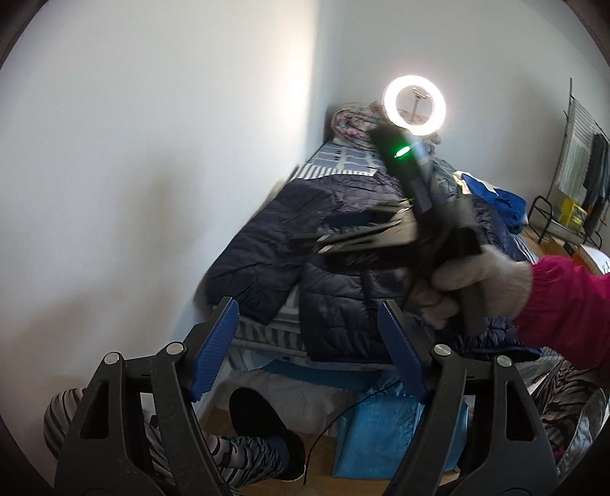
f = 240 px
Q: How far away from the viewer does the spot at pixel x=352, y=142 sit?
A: ~141.6 centimeters.
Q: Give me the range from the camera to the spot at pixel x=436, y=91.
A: ~70.6 centimeters.
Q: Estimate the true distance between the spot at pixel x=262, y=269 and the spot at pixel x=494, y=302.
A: ~35.2 centimeters.
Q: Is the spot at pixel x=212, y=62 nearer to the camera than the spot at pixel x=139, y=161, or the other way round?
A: The spot at pixel x=139, y=161.
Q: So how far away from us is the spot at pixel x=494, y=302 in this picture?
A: ~14.9 centimeters.
